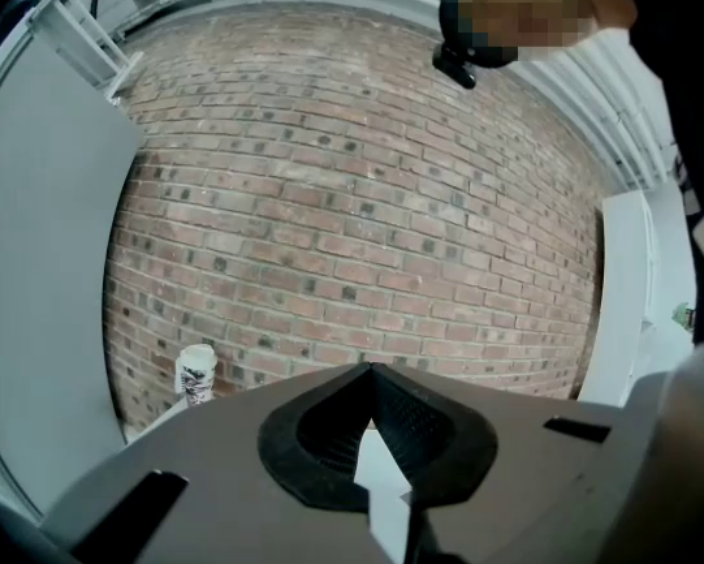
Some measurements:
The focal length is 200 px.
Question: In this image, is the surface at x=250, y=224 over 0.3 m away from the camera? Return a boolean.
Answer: true

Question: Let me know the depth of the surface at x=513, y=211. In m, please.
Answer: ~0.542 m

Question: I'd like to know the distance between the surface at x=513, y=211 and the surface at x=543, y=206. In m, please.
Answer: ~0.211 m

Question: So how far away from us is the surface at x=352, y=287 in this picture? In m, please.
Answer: ~0.509 m

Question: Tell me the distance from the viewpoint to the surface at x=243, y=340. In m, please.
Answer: ~0.493 m

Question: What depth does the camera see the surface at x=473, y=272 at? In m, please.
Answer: ~0.537 m

